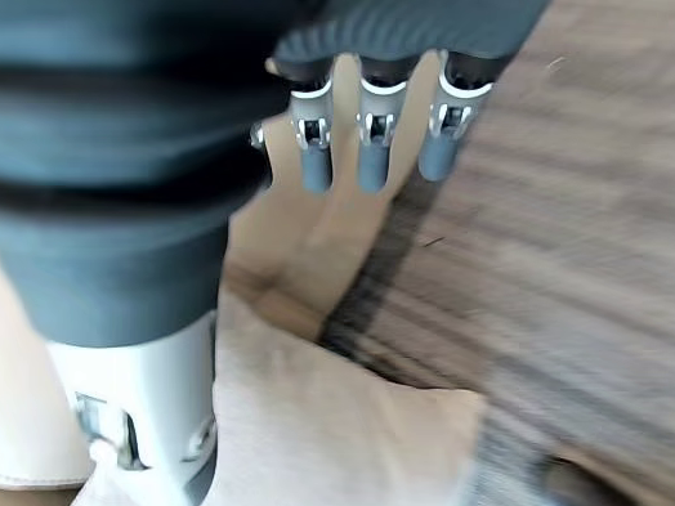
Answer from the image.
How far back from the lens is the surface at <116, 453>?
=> 73 millimeters
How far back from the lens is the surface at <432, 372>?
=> 488 millimeters
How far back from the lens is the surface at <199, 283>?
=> 62 millimeters
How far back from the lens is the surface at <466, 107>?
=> 155 millimeters
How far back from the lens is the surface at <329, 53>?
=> 78 millimeters
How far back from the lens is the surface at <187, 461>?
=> 83 millimeters
